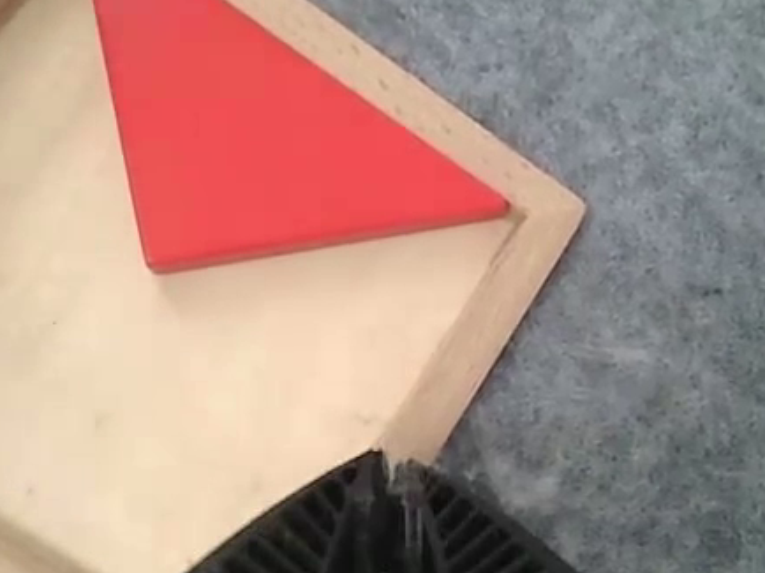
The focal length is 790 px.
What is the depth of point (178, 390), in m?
0.147
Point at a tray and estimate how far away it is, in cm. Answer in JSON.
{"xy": [478, 327], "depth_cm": 15.4}
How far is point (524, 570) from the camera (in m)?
0.103
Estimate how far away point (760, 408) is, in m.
0.174
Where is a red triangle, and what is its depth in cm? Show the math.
Location: (249, 133)
Opposite edges: (153, 268), (303, 56)
Span in the image = √((303 - 153)² + (268 - 56)²) = 260 px
True span ≈ 4.9 cm
Distance = focal length · true span / span in the image = 790 · 4.9 / 260 = 14.9 cm
